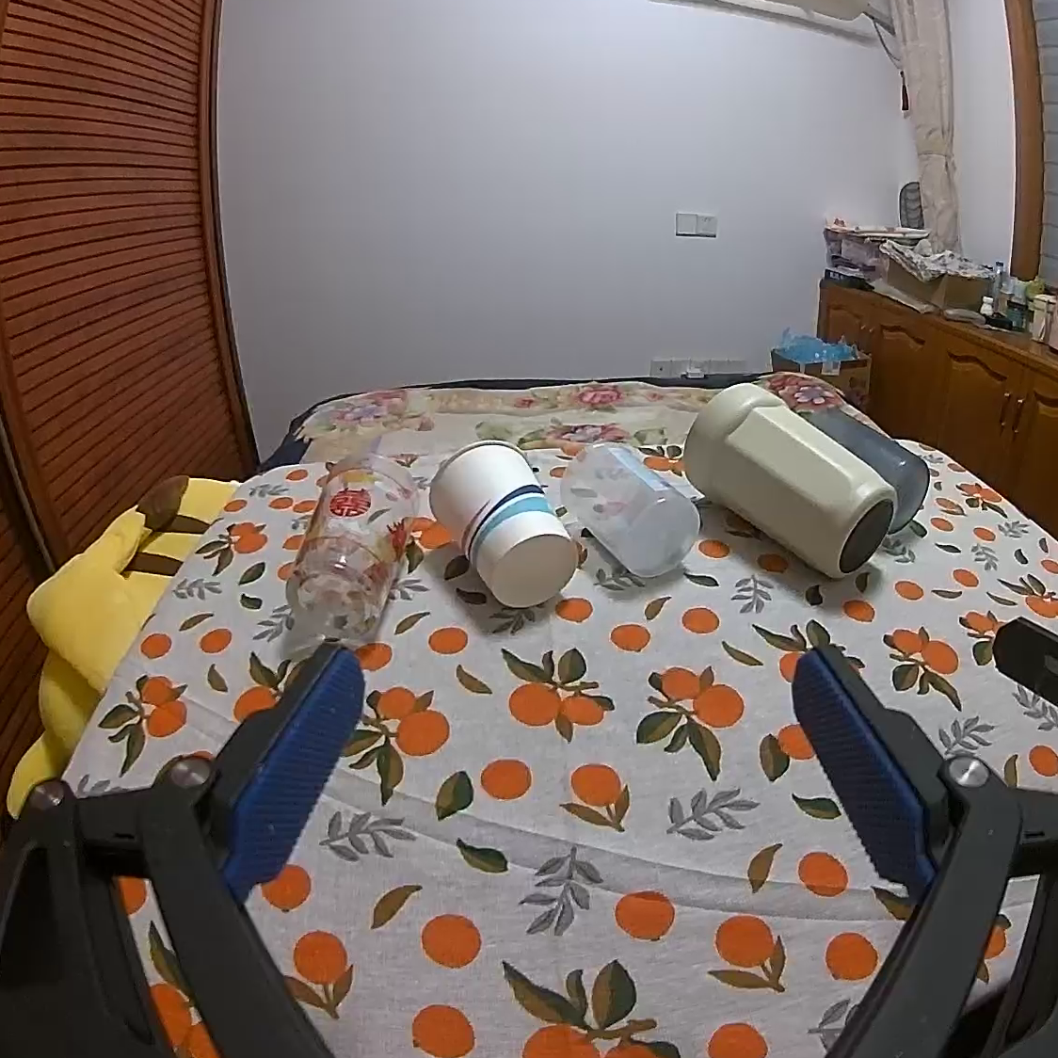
Can you estimate how wide the paper cup near column 488, row 500 actually is?
1) 5 in 2) 2 in 3) 7 in 4) 3 in
2

Find which of the paper cup near column 488, row 500 and the yellow plush toy near column 91, row 611 lies farther from the camera.
1) the yellow plush toy 2) the paper cup
1

Need the paper cup near column 488, row 500's length.
1) 3 in 2) 10 in 3) 4 in 4) 7 in
3

